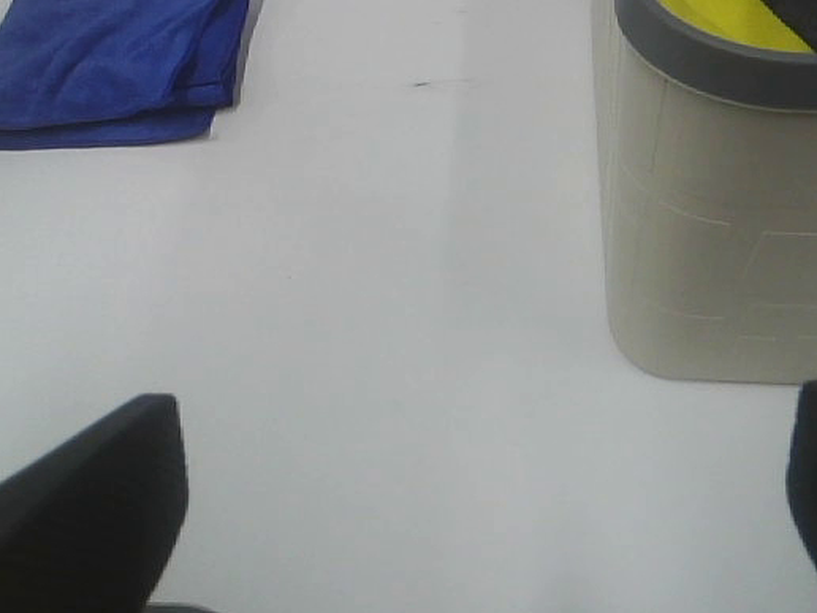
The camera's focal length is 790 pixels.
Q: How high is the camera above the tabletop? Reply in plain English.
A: The lens's height over the tabletop is 0.356 m.
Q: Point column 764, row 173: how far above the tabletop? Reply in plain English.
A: Relative to the tabletop, the height of point column 764, row 173 is 0.165 m.
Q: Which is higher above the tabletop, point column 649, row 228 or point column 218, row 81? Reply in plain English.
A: The one that's higher is point column 649, row 228.
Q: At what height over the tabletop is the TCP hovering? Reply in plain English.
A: The fingertips are 0.243 m off the tabletop.
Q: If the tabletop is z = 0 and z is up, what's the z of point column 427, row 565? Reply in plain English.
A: Measured up from the tabletop, point column 427, row 565 is at 0.000 m.
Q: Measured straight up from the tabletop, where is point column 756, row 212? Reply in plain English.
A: Relative to the tabletop, the height of point column 756, row 212 is 0.143 m.
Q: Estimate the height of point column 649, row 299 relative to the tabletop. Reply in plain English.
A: Measured up from the tabletop, point column 649, row 299 is at 0.071 m.
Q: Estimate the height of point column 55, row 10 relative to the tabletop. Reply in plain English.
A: Point column 55, row 10 is 0.018 m above the tabletop.
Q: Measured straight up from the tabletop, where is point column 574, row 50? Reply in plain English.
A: Relative to the tabletop, the height of point column 574, row 50 is 0.000 m.
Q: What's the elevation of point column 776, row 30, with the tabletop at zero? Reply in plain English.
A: Measured up from the tabletop, point column 776, row 30 is at 0.084 m.
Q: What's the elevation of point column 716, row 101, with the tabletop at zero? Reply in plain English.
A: Relative to the tabletop, the height of point column 716, row 101 is 0.193 m.
